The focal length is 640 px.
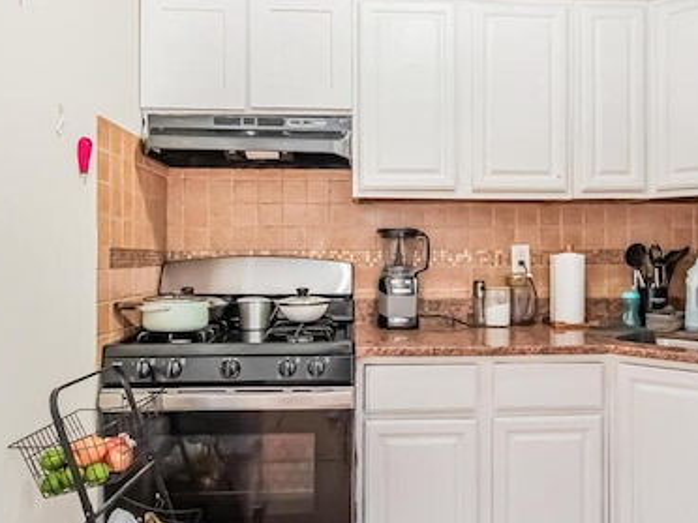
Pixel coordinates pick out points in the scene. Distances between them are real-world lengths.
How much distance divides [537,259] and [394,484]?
119 cm

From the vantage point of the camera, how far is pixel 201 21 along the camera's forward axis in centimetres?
245

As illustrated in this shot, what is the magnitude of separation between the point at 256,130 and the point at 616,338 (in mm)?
1524

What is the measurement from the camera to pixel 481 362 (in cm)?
215

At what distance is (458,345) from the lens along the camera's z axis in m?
2.16

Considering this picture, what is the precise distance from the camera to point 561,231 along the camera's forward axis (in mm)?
2758

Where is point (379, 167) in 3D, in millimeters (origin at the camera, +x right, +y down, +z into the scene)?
(123, -359, 2444)

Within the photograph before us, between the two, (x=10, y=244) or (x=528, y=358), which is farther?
(x=528, y=358)

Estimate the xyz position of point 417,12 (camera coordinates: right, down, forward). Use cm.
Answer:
(27, -95, 243)

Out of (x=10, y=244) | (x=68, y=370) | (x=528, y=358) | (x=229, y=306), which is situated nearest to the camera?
(x=10, y=244)

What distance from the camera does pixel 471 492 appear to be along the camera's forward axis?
2.14 meters

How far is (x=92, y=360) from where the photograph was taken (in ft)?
6.44

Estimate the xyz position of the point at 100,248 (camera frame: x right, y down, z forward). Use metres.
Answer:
(-0.75, -0.04, 2.00)

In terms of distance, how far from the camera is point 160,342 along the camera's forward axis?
7.06ft

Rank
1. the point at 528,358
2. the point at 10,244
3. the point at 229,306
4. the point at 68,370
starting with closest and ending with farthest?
the point at 10,244
the point at 68,370
the point at 528,358
the point at 229,306

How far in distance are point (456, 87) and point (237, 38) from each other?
852mm

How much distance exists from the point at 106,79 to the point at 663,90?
6.49ft

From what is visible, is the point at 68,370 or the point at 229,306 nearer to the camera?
the point at 68,370

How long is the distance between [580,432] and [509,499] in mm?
332

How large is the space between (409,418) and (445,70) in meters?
1.30

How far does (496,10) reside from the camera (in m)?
2.42

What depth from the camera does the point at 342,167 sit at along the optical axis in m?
2.65

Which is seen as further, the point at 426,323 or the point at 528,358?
the point at 426,323
